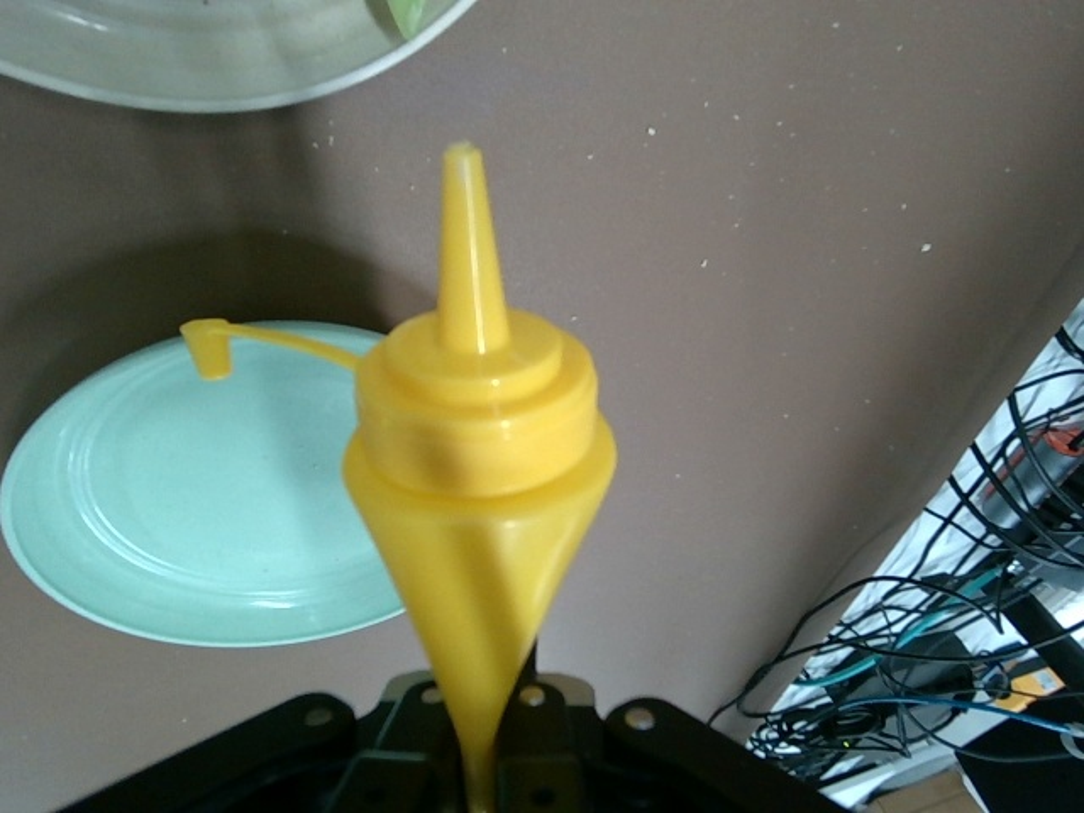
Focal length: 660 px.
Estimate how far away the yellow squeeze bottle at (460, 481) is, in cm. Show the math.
Physical span ≈ 4.6 cm
Edge pixels: (364, 518), (607, 426)
Span in the image = √((607 − 364)² + (518 − 426)²) = 260 px
Depth = focal length × physical span / span in the image = 660 × 4.6 / 260 = 11.7 cm
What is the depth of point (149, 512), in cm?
27.8
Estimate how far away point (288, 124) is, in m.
0.201
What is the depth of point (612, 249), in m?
0.270
